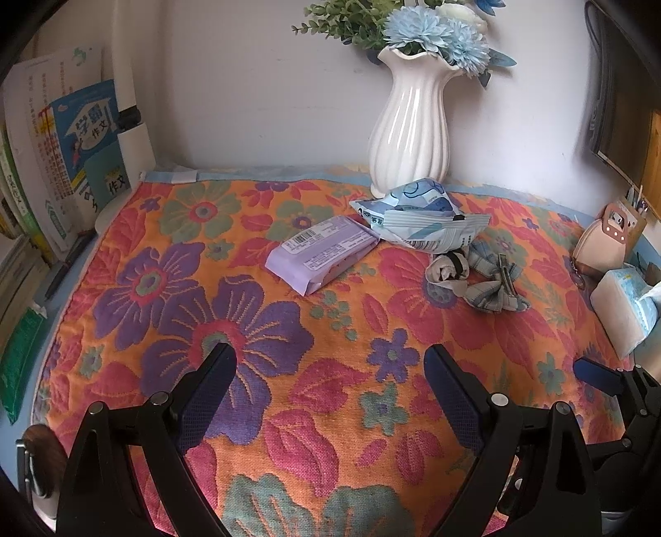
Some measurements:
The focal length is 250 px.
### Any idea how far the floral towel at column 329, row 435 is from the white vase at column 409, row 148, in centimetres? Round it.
Looks like 24cm.

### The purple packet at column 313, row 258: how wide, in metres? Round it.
I'd estimate 0.04m.

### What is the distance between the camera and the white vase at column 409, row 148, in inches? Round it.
It's roughly 8in from the lens.

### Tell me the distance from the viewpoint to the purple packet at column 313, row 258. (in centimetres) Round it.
About 17cm from the camera.

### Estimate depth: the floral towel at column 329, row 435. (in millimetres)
That's 111mm.

